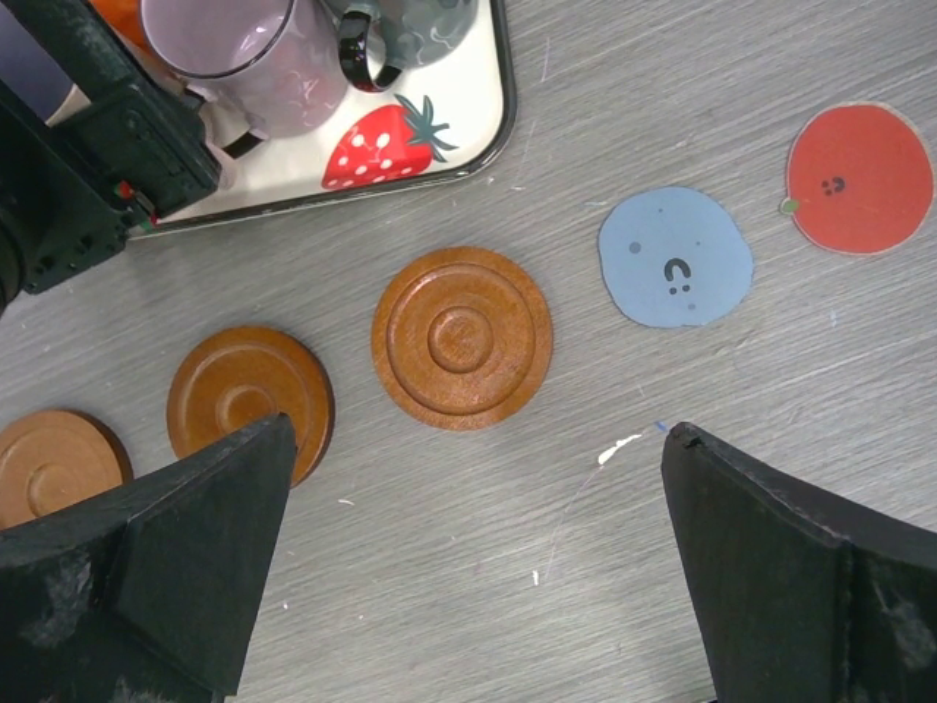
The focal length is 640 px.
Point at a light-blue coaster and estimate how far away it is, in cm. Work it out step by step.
Pixel: (674, 249)
Endpoints: (641, 194), (705, 322)
Size in pixels = √((705 − 641)² + (322 − 194)²) = 143 px
Physical size ≈ 8.4 cm
Depth = focal length × physical size / size in pixels = 640 × 8.4 / 143 = 37.6 cm
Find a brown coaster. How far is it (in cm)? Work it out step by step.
Pixel: (461, 318)
Endpoints: (462, 248), (462, 429)
Size in pixels = 429 − 248 = 181 px
Physical size ≈ 10.8 cm
Depth = focal length × physical size / size in pixels = 640 × 10.8 / 181 = 38.2 cm
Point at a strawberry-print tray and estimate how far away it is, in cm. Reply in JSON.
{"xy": [406, 138], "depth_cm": 39.6}
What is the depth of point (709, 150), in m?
0.37
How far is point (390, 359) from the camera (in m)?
0.38
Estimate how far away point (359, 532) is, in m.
0.39
